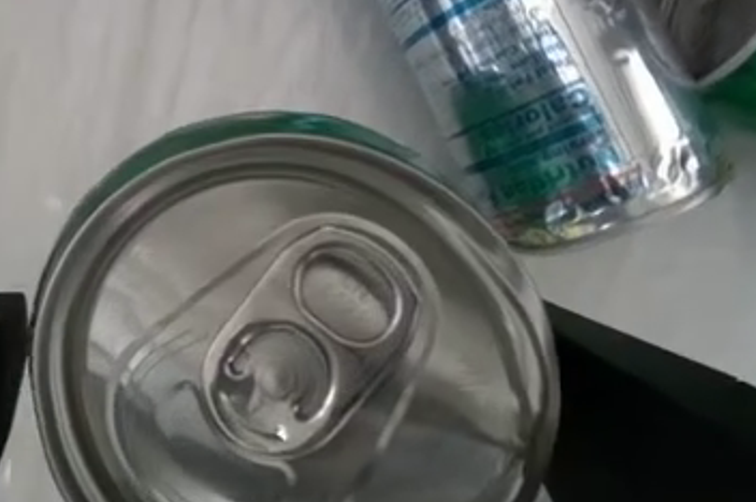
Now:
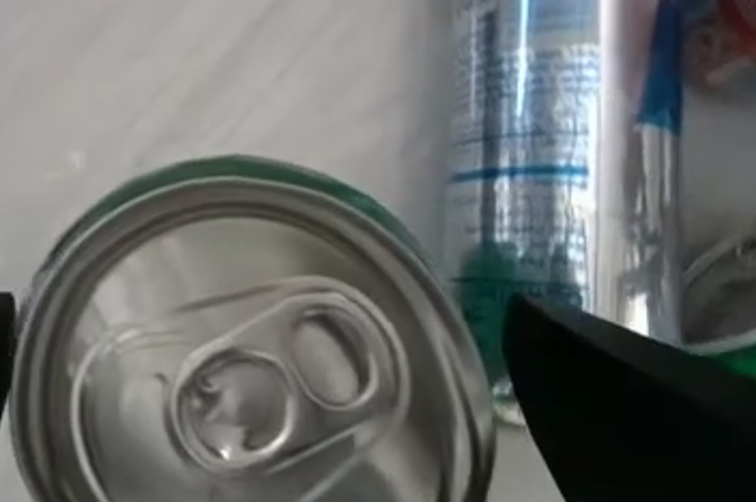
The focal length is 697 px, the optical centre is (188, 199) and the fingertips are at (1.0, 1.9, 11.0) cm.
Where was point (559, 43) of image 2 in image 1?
out of view
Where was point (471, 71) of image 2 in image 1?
out of view
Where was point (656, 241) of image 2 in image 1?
[622, 1]
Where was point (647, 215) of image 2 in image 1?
out of view
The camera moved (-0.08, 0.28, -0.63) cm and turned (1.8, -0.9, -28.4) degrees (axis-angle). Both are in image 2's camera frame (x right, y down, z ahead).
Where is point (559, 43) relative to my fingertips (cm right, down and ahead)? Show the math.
Same point in image 1: out of view, so can't triangulate
Estimated depth ≈ 15.2 cm
Right of the camera = (x − centre x) × depth / focal length = (559 − 188) × 15.2 / 697 = 8.1 cm
Down from the camera = (y − centre y) × depth / focal length = (43 − 199) × 15.2 / 697 = -3.4 cm
Offset = (right, down, depth) − fingertips = (8.1, -3.4, 15.2) − (1.0, 1.9, 11.0) = (7.1, -5.3, 4.2) cm
Is that point where the fingertips would close? no
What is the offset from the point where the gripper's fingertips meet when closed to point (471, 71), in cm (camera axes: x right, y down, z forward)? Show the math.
Same point in image 1: out of view, so can't triangulate
Estimated depth ≈ 17.1 cm
Right of the camera = (x − centre x) × depth / focal length = (471 − 188) × 17.1 / 697 = 6.9 cm
Down from the camera = (y − centre y) × depth / focal length = (71 − 199) × 17.1 / 697 = -3.1 cm
Offset = (right, down, depth) − fingertips = (6.9, -3.1, 17.1) − (1.0, 1.9, 11.0) = (5.9, -5.0, 6.1) cm
Is that point where the fingertips would close? no
